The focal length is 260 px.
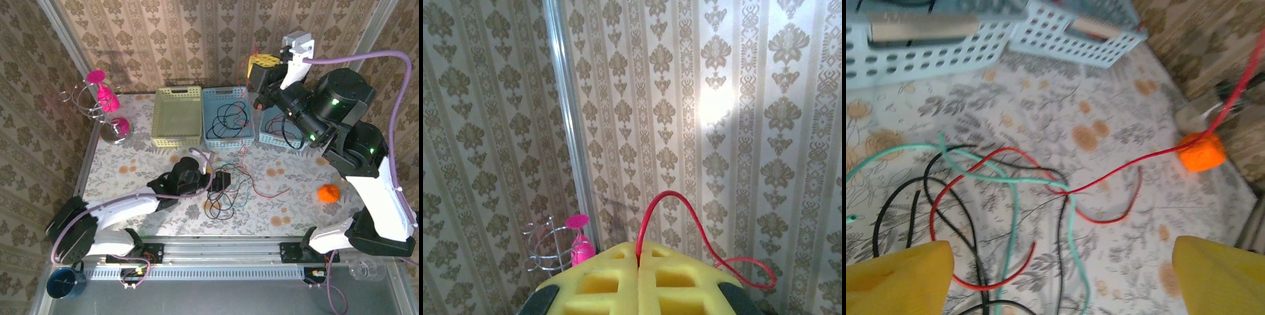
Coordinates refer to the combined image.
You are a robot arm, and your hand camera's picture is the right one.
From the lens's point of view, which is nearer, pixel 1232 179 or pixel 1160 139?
pixel 1160 139

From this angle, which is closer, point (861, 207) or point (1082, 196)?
point (861, 207)

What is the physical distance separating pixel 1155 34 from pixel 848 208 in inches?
26.94

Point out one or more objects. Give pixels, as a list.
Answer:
- strands (1062, 281)

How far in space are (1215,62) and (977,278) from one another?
0.62 m

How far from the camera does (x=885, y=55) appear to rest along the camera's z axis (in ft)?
0.66

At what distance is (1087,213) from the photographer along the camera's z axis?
0.29 m

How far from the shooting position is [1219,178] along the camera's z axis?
47.9cm

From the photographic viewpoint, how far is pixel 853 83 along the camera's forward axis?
0.21 meters

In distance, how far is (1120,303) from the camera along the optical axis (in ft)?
0.85

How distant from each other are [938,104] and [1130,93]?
32.1 cm

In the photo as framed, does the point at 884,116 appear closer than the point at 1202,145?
Yes

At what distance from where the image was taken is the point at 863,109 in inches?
8.49

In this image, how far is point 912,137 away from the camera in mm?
226

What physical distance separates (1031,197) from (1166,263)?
193 mm

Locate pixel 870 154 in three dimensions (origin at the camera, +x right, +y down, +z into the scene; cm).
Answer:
(-15.1, -0.2, 20.3)

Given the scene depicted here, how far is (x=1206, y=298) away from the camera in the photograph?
0.07 metres

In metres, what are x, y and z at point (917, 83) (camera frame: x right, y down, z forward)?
(-0.140, -0.074, 0.252)
